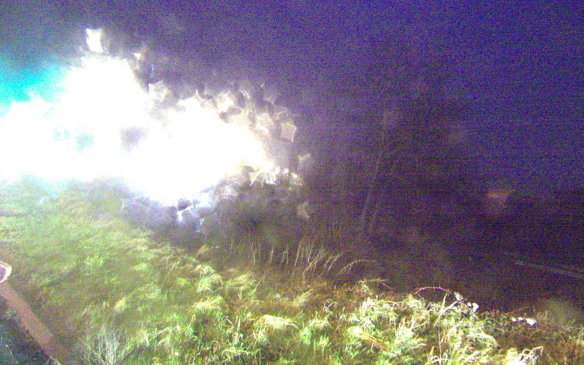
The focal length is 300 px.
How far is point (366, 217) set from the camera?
28.8m

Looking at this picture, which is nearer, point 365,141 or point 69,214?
point 69,214

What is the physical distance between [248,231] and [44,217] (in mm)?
22968

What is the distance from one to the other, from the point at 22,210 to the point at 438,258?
26968 millimetres

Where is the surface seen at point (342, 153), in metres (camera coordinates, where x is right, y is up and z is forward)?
(6.65, 4.83, 40.34)

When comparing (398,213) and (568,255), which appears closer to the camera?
(398,213)

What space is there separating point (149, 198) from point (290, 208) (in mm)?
16737

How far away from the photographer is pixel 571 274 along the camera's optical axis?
22.3 metres

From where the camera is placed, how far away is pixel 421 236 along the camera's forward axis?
93.5 ft

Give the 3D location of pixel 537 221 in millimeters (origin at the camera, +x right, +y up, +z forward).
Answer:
(56107, -6779, 68899)

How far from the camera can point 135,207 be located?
1568 centimetres

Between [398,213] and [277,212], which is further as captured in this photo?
[277,212]

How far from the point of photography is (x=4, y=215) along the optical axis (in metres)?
6.26

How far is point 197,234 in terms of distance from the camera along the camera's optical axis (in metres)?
21.1

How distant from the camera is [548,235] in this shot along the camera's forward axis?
64.6 metres

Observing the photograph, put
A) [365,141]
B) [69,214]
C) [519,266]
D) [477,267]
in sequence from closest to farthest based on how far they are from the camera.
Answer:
[69,214], [477,267], [519,266], [365,141]

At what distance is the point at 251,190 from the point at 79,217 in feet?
81.8

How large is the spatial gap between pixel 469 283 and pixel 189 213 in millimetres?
20469

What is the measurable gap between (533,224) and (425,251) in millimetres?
58155

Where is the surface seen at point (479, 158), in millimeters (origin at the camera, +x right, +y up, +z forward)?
(12961, 2124, 20905)

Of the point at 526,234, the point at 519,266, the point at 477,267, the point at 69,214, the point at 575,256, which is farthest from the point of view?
the point at 526,234

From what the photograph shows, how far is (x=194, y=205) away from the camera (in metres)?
26.4

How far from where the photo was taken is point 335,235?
2604cm
